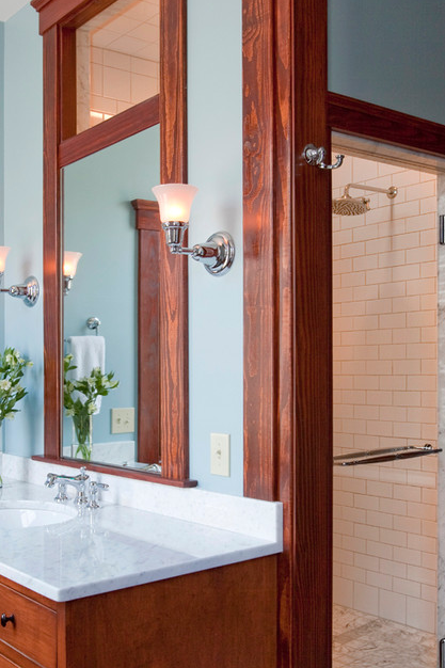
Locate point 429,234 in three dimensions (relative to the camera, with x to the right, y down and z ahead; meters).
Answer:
(0.95, -0.45, 3.56)

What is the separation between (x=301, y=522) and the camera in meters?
1.96

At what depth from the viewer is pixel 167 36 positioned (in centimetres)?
239

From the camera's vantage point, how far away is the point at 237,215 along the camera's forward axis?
2.13m

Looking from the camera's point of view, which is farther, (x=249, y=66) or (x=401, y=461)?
(x=401, y=461)

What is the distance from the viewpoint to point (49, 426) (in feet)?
9.67

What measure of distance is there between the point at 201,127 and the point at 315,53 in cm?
39

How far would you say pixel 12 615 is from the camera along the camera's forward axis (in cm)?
173

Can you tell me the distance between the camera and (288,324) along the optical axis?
1.97 m

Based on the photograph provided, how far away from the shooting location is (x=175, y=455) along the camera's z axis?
7.41 feet

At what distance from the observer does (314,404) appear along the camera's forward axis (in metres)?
2.01

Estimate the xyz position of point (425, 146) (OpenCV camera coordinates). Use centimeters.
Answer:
(65, -60, 250)

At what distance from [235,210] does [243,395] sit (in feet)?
1.71

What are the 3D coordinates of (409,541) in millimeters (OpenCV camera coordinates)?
(872, 973, 3498)

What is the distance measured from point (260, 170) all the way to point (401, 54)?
72 centimetres

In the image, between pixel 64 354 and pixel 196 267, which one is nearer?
pixel 196 267

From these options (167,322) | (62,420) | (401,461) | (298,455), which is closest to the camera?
(298,455)

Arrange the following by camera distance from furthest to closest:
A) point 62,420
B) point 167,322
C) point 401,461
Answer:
point 401,461
point 62,420
point 167,322

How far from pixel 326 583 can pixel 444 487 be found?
2.74ft

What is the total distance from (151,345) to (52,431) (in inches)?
29.7

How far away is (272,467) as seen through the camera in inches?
77.4

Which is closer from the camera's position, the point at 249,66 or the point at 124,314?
the point at 249,66

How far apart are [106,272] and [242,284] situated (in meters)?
0.76
